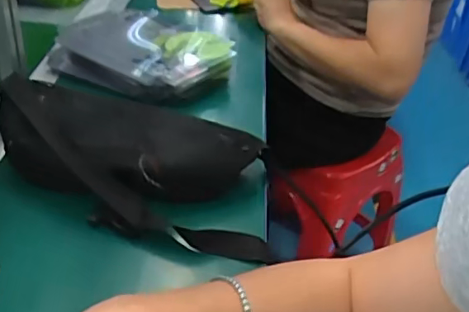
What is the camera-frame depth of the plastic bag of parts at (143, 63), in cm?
77.9
